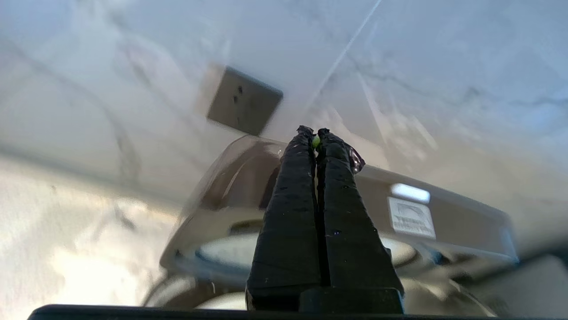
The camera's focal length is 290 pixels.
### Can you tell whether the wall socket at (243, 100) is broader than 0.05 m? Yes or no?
Yes

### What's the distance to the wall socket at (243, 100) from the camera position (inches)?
It's about 17.0 in away.

